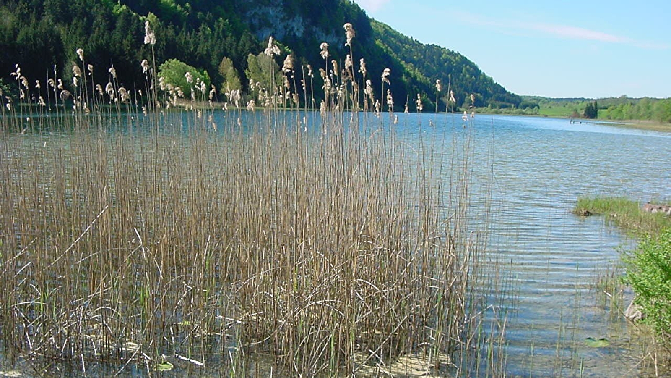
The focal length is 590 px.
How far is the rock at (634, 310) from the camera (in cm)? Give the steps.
Endpoints: (627, 306), (641, 319)
Real size ~ 18.2 cm
Apparent size = sqrt((641 - 627)**2 + (319 - 306)**2) = 19 px
Depth = focal length * real size / apparent size = 590 * 18.2 / 19 = 565.2 cm
